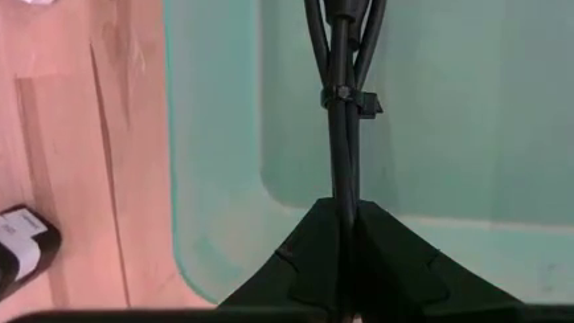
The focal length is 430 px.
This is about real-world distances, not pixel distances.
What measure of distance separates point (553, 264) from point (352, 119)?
0.13 metres

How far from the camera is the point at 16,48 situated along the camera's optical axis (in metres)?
0.21

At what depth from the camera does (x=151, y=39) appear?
0.629 ft

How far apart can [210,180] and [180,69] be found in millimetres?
52

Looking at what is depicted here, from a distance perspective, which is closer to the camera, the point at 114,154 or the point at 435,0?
the point at 435,0

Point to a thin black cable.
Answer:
(341, 4)

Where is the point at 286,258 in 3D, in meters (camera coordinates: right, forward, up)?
(0.000, 0.075, -0.017)

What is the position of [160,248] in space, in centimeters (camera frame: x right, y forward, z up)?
(-6.2, 21.7, -4.2)

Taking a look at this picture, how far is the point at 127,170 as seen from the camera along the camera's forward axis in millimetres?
210

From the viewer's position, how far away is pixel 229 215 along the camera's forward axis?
8.05 inches

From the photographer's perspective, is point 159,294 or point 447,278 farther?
point 159,294

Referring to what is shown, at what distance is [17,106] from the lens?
215mm

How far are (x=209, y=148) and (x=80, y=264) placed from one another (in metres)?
0.10

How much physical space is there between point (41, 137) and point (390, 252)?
199 mm

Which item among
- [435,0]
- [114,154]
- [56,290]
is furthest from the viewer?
[56,290]

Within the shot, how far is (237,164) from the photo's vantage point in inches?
7.77

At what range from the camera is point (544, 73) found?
160mm

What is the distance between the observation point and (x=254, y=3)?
0.18 metres
